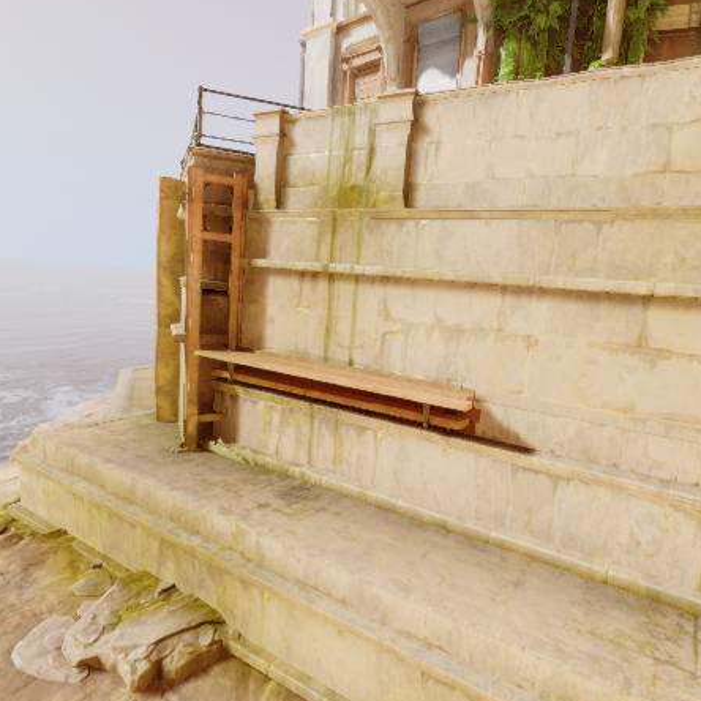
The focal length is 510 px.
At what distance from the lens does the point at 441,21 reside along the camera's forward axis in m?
11.6

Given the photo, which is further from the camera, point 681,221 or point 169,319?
point 169,319

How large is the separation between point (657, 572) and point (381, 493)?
3454 mm

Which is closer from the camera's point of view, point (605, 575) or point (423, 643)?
point (423, 643)

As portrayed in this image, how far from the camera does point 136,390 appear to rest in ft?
48.8

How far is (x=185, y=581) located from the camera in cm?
690

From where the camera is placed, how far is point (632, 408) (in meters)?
5.54

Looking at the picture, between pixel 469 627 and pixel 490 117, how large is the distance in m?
5.84

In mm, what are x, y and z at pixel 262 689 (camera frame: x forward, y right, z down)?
(5813, -1003, 3910)

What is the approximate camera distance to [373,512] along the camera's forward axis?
694 cm

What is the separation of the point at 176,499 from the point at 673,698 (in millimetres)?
5997

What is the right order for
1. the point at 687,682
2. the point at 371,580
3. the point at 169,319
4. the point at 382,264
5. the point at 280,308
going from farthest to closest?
the point at 169,319, the point at 280,308, the point at 382,264, the point at 371,580, the point at 687,682

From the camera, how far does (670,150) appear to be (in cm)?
527

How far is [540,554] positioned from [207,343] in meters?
6.10

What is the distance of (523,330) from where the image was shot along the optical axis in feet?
20.3

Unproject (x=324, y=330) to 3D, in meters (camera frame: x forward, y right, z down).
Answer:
(7.92, -0.40, -0.30)

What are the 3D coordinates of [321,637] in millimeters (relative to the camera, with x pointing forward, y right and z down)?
(5595, -319, 3198)

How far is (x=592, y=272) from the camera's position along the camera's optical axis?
568 cm

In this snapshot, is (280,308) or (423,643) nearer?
(423,643)

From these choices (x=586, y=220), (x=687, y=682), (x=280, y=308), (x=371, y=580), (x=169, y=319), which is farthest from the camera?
(x=169, y=319)

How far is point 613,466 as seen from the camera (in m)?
5.62

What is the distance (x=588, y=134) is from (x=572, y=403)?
311 centimetres

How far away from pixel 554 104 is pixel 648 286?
95.5 inches
